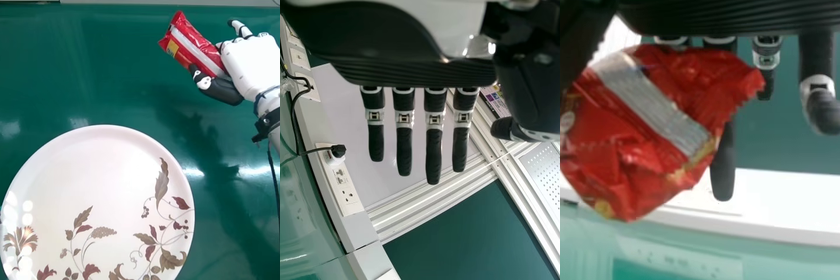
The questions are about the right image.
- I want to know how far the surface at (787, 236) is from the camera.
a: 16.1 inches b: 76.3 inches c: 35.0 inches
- a: 16.1 inches
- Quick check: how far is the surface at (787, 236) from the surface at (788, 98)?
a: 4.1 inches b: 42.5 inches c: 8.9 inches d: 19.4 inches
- c: 8.9 inches
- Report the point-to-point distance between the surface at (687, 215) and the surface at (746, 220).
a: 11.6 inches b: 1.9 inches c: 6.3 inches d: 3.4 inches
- d: 3.4 inches
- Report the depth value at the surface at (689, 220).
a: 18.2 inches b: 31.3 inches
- a: 18.2 inches
